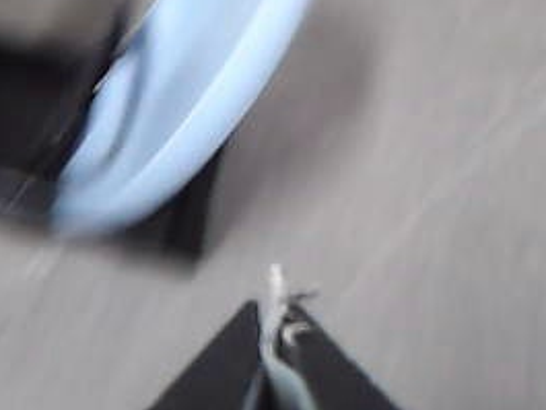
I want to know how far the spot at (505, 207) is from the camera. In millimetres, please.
It's 540 mm away.

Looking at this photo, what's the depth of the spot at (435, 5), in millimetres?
639 mm from the camera.

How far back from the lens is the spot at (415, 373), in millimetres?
466 mm, roughly.

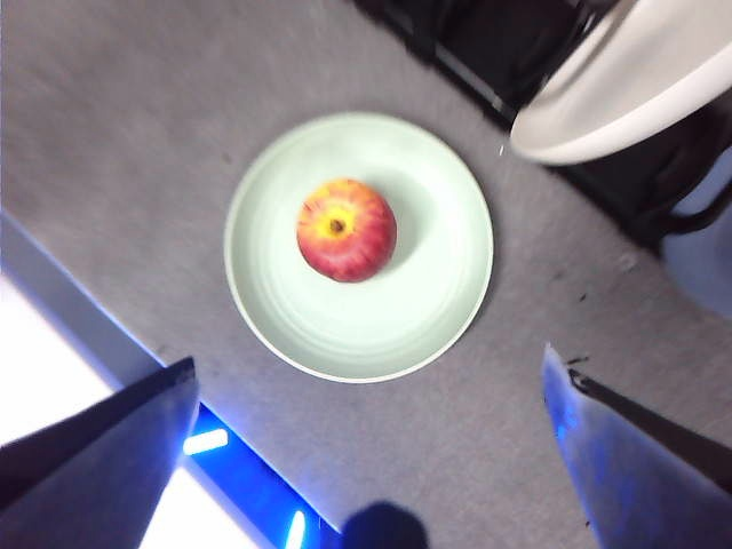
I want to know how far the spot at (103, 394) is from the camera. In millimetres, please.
It's 404 mm away.

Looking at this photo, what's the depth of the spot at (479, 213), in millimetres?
391 mm from the camera.

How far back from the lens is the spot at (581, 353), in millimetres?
397 mm, roughly.

